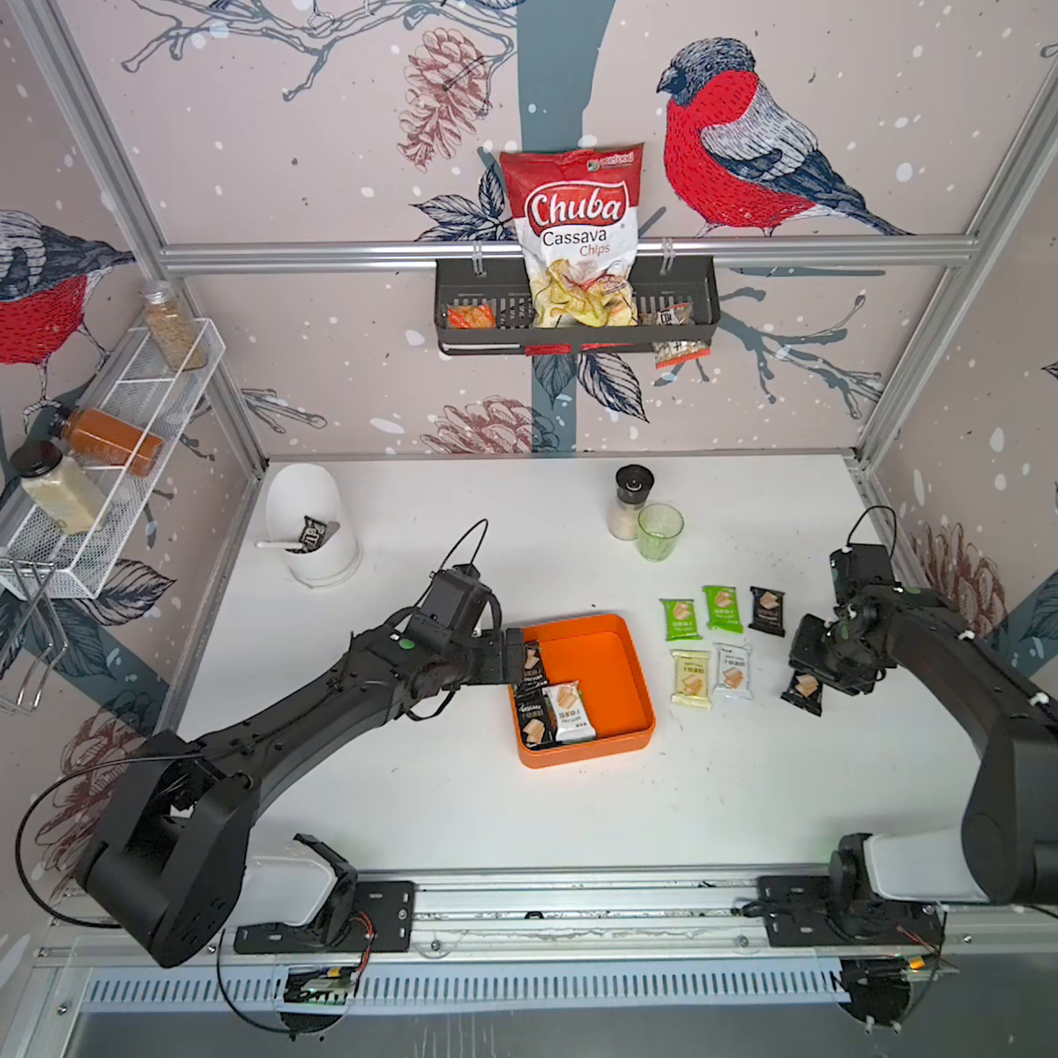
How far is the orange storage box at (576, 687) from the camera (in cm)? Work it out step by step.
Edge pixels: (509, 698), (642, 676)
True span ~ 19.8 cm
Apparent span = sqrt((642 - 509)**2 + (698 - 676)**2) = 135 px
Focal length ~ 640 px
Distance = focal length * true span / apparent span = 640 * 19.8 / 135 = 93.9 cm
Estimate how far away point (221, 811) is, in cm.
41.4
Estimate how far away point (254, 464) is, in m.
1.24
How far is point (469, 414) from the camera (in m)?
1.22
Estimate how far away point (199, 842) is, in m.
0.41
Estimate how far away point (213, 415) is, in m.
1.14
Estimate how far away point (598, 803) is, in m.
0.84
